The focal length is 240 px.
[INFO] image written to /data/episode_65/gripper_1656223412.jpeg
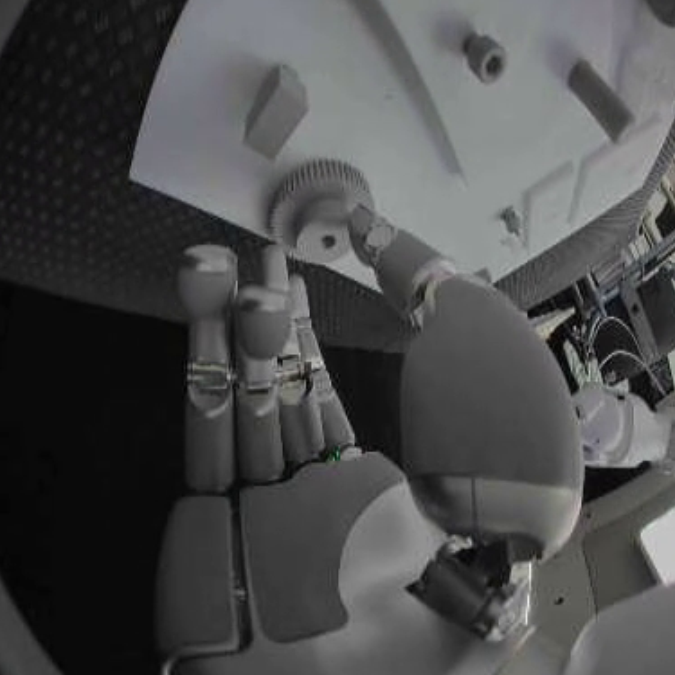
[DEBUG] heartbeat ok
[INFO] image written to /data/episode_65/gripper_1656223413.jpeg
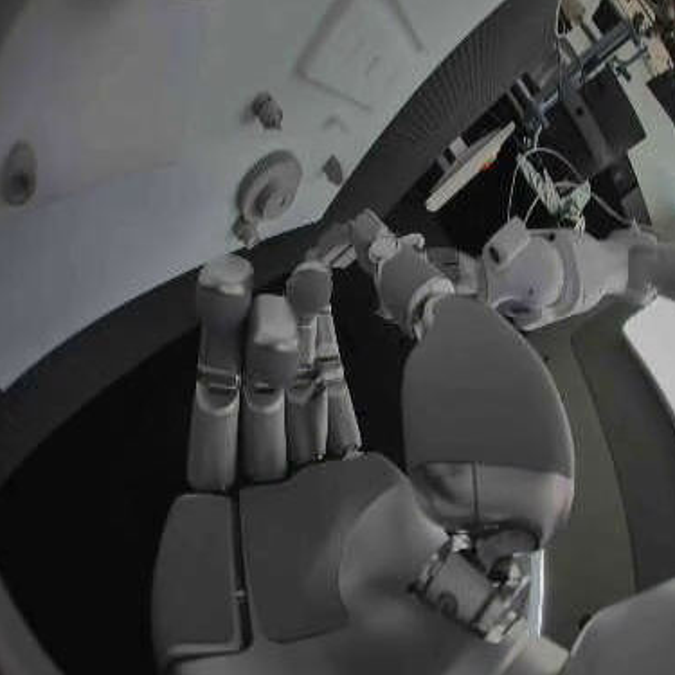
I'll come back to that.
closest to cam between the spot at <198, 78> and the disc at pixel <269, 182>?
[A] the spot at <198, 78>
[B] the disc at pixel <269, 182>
[A] the spot at <198, 78>
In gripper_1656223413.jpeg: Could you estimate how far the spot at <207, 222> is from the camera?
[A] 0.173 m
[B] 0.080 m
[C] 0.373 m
[A] 0.173 m
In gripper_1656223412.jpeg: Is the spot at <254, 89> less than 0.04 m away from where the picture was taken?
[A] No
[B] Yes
[A] No
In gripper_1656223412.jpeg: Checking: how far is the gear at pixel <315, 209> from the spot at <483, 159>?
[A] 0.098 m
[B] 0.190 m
[A] 0.098 m
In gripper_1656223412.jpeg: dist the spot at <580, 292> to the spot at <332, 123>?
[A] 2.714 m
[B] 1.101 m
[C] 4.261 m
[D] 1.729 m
[D] 1.729 m
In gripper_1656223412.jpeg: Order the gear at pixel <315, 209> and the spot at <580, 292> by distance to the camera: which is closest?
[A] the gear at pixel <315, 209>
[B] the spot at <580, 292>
[A] the gear at pixel <315, 209>
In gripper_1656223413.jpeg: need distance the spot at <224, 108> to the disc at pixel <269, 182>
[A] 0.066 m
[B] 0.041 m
[A] 0.066 m
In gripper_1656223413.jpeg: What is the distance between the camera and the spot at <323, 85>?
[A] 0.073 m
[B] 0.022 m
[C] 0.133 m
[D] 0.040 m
[C] 0.133 m
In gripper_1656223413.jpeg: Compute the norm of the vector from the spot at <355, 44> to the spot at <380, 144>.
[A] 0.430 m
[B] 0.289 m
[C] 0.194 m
[C] 0.194 m
